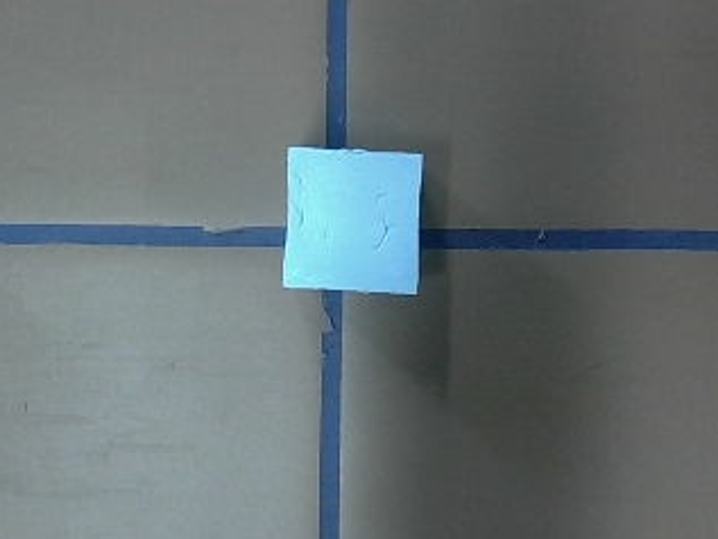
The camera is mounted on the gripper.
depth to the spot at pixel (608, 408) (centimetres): 52
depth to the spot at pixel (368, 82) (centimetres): 51
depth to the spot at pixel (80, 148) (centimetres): 51
